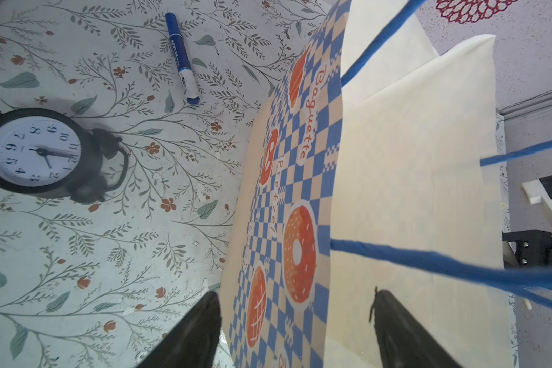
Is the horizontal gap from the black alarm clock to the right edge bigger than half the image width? yes
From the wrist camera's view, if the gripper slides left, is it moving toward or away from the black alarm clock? toward
